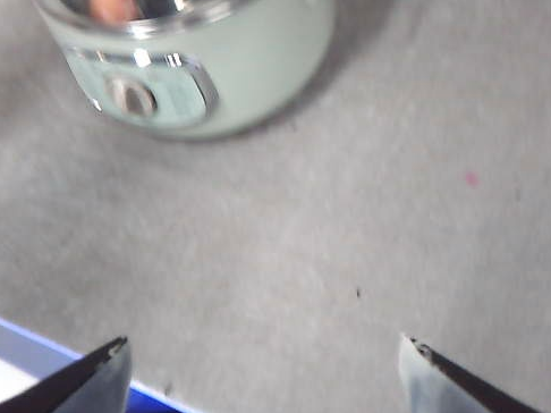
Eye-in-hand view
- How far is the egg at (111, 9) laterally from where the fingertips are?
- 13.9 cm left or so.
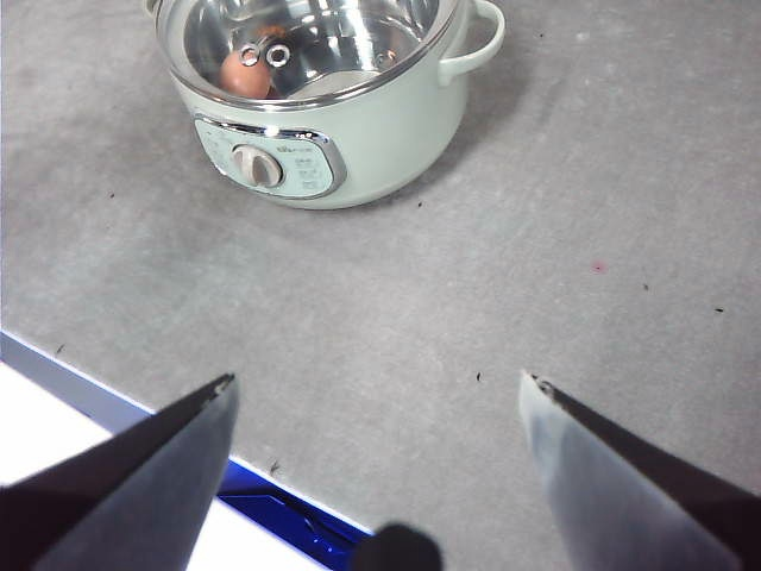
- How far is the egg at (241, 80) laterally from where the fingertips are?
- 12.5 cm left or so.
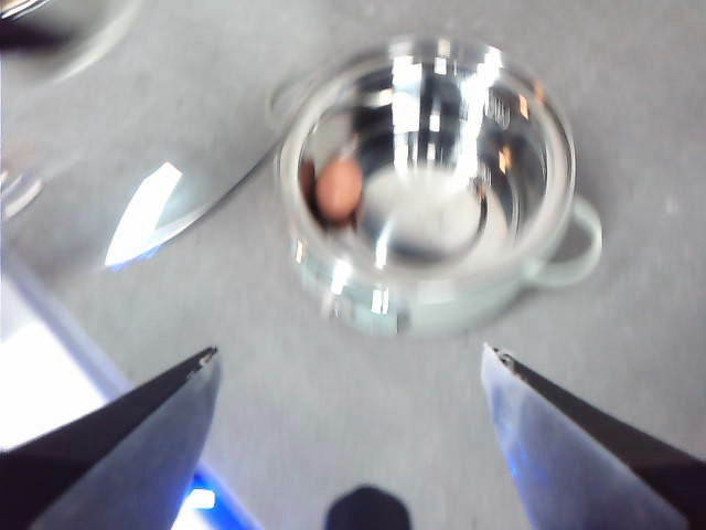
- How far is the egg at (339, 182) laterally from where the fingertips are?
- 1.9 cm left or so.
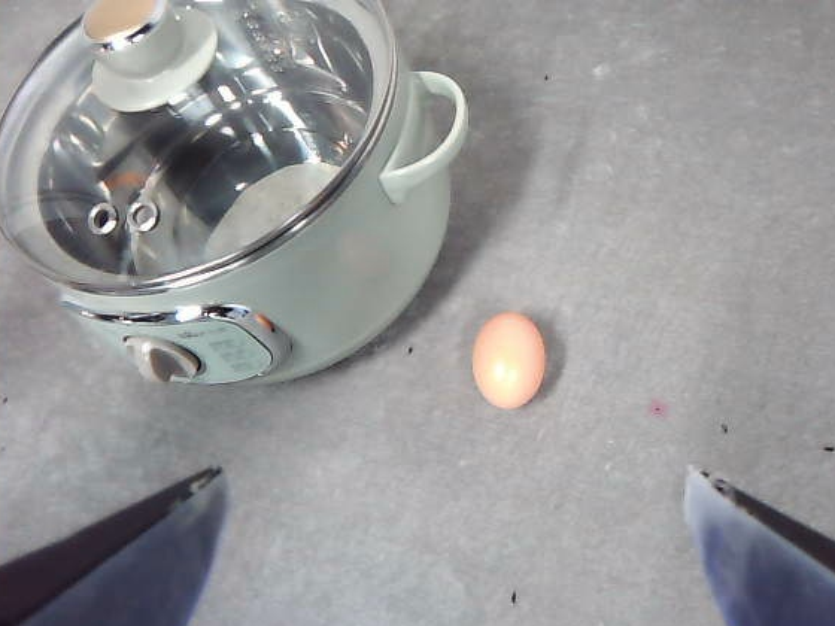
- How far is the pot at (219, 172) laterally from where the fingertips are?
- 17.2 cm left or so.
